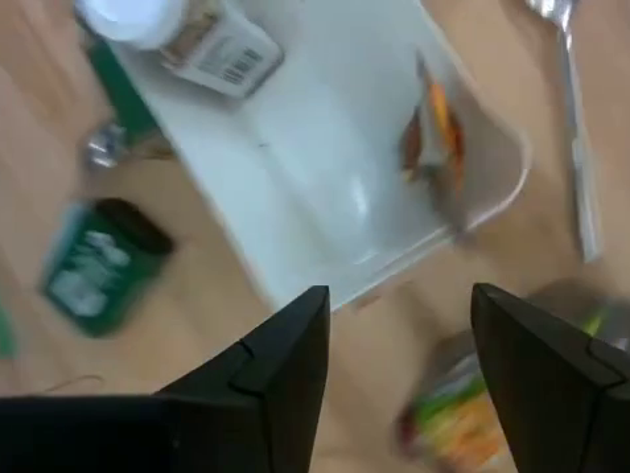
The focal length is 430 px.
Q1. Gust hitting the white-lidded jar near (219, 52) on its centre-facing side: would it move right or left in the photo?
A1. left

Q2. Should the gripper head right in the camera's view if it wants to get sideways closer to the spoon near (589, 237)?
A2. yes

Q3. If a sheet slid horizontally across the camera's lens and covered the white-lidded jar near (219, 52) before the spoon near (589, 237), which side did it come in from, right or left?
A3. left

